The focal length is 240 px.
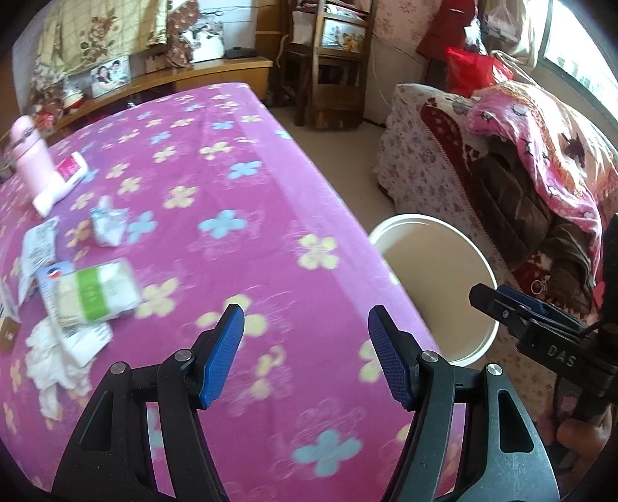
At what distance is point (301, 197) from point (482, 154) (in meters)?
0.547

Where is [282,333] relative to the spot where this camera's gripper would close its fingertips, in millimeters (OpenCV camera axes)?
(-17, 24, 36)

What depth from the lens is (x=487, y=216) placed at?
0.458 meters

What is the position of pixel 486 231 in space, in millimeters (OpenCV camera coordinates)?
(461, -53, 479)

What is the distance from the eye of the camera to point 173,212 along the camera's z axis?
0.731ft

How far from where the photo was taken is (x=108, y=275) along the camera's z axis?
0.478 feet

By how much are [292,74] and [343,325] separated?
162.5 cm

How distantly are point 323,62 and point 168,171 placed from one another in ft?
4.016

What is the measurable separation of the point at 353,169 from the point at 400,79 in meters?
0.798

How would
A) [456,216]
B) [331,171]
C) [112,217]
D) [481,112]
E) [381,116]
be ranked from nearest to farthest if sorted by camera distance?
[112,217]
[481,112]
[456,216]
[331,171]
[381,116]

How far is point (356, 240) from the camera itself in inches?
8.97

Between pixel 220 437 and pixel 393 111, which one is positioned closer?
pixel 220 437

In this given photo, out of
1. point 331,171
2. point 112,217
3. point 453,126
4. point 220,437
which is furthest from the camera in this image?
point 331,171

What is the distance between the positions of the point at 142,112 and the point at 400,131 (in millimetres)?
814

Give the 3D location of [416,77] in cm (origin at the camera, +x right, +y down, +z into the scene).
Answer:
(70.5, -111.7, 109.0)

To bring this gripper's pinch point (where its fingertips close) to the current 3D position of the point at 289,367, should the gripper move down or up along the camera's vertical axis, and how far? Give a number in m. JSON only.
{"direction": "down", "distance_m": 0.045}

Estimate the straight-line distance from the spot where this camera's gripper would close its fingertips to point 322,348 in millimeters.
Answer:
49

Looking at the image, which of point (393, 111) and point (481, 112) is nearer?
point (481, 112)

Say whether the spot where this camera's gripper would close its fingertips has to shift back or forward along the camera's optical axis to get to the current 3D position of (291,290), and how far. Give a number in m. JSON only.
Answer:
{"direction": "forward", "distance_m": 0.057}

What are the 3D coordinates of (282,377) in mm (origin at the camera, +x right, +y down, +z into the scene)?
(-16, 86, 147)

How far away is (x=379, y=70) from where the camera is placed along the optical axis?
111.3cm

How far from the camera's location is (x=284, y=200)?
24.8 cm

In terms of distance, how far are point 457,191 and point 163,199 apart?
2.287 feet

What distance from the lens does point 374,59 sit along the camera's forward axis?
3.483ft

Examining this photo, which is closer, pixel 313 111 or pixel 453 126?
pixel 453 126

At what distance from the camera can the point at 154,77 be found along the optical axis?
0.844m

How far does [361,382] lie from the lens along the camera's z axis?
15.0 cm
